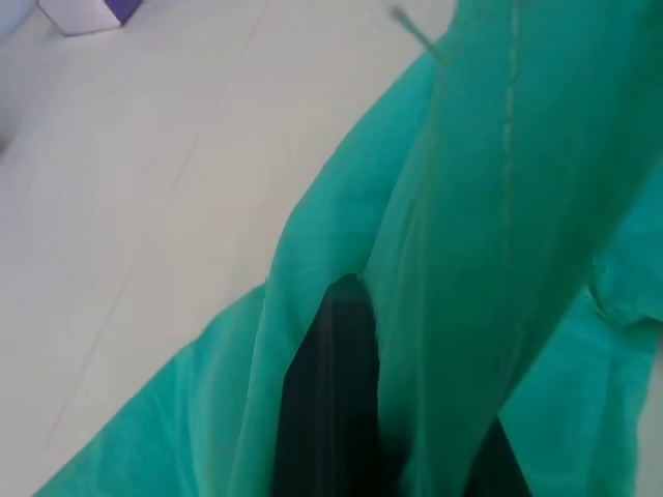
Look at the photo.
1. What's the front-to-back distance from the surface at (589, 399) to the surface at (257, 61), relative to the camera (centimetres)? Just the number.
15.5
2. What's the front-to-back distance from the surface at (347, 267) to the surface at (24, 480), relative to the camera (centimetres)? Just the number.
5.6
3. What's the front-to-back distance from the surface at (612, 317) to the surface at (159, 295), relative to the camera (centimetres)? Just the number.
6.5
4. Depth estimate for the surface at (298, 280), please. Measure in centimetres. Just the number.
9.9
